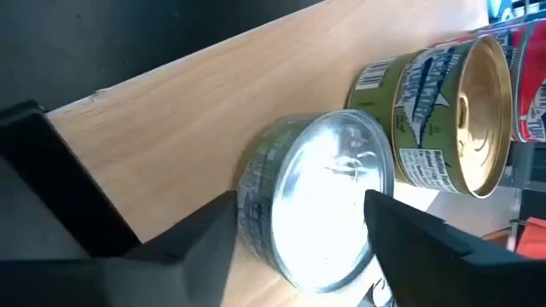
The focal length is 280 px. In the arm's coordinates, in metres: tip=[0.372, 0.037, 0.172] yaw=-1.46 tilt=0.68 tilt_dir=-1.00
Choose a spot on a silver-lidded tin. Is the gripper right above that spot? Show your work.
Silver-lidded tin: pixel (320, 200)
Spot straight below the gripper: (298, 200)
Gap right in the picture ≈ 0.014 m
Gap up in the picture ≈ -0.003 m
Picture right, in the arm's axes = (cos(yaw), sin(yaw)) = (cos(-1.46), sin(-1.46)) = (0.111, -0.994)
Picture up, in the arm's axes = (-sin(yaw), cos(yaw)) = (0.994, 0.111)
Move = gap right · picture right + gap up · picture up = 0.014 · (0.111, -0.994) + (-0.003) · (0.994, 0.111) = (-0.001, -0.014) m
Goal = tip + move = (0.372, 0.037) + (-0.001, -0.014) = (0.371, 0.023) m
Length of the move = √((-0.001)² + (-0.014)²) = 0.014 m
Lined up (within 0.02 m)? 0.014 < 0.02, so yes
